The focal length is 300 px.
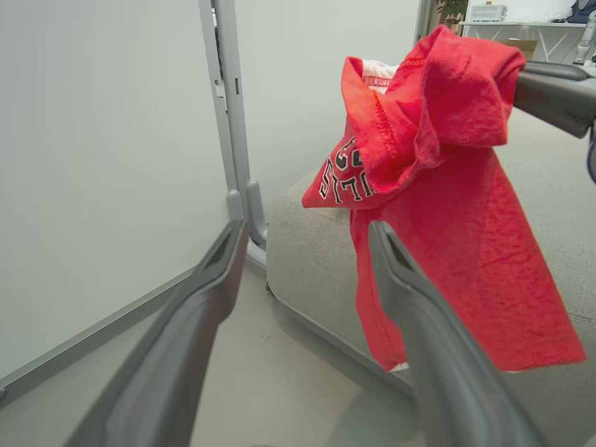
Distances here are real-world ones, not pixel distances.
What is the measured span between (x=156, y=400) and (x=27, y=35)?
0.613 m

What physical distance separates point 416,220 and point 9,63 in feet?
1.962

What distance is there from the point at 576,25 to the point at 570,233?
11.447 feet

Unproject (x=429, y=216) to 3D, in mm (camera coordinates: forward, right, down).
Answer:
(207, 91, -5)

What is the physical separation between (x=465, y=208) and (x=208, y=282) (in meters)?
0.177

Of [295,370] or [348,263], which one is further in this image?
[295,370]

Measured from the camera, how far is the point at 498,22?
299.0cm

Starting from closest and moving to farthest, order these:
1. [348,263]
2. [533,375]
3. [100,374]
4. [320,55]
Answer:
[533,375] → [348,263] → [100,374] → [320,55]

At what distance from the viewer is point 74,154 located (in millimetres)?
526

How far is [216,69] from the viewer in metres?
0.677

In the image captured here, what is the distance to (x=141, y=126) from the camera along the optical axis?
0.598m

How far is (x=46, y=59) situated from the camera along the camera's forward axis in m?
0.456

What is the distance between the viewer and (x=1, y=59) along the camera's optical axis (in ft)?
1.368

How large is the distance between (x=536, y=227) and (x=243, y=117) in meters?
0.655

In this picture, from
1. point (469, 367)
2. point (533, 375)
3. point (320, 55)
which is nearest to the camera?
point (469, 367)

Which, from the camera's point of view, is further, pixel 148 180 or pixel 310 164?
pixel 310 164

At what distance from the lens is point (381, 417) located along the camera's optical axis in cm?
53.9

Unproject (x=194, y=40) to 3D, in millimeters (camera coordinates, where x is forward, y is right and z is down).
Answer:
(619, -211, -374)

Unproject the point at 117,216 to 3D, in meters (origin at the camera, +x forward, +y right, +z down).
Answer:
(0.616, -0.373, -0.015)

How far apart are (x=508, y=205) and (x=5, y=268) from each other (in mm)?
716

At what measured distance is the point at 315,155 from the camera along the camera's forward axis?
1043 mm

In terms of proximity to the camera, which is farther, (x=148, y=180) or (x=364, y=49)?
(x=364, y=49)

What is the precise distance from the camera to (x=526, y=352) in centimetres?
18.7
